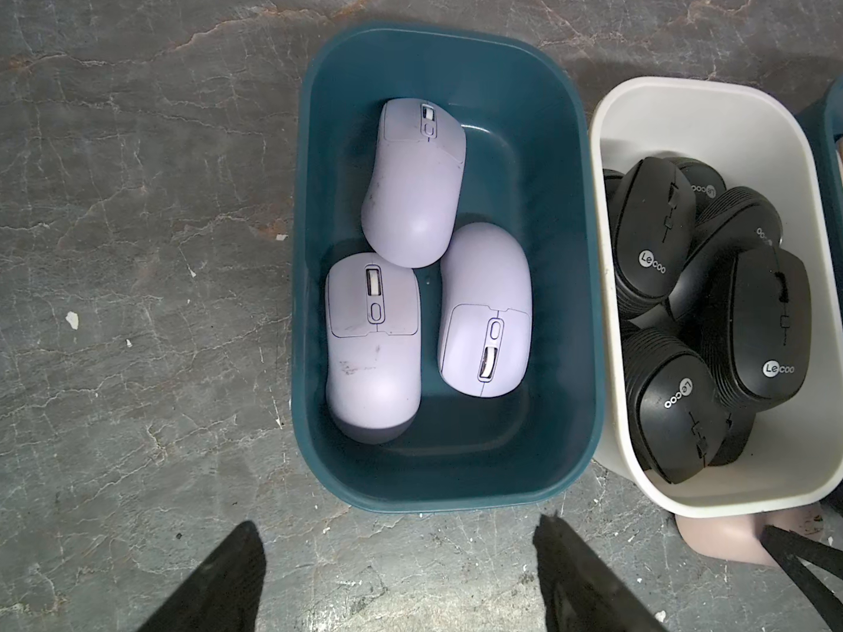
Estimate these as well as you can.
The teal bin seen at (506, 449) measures 17 cm across.
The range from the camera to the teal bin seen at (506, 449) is 26 cm.
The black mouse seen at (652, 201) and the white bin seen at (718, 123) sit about 10 cm from each other.
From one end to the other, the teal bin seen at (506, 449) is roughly 24 cm.
